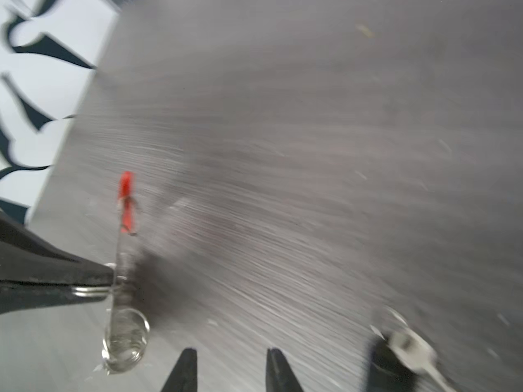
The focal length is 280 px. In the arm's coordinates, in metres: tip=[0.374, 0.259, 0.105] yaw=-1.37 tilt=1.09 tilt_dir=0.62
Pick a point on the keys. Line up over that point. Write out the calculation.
Keys: pixel (389, 381)
Where the gripper would land: (324, 358)
Error right in the picture ≈ 0.031 m
Error up in the picture ≈ -0.009 m
Picture right, in the arm's axes = (cos(yaw), sin(yaw)) = (cos(-1.37), sin(-1.37)) = (0.199, -0.980)
Picture up, in the arm's axes = (-sin(yaw), cos(yaw)) = (0.980, 0.199)
Move = error right × picture right + error up × picture up = 0.031 × (0.199, -0.980) + (-0.009) × (0.980, 0.199) = (-0.003, -0.032) m
New position = tip + move = (0.374, 0.259) + (-0.003, -0.032) = (0.371, 0.227) m
Distance to move = √((-0.003)² + (-0.032)²) = 0.032 m
Already lined up (within 0.02 m)? 0.032 ≥ 0.02, so no
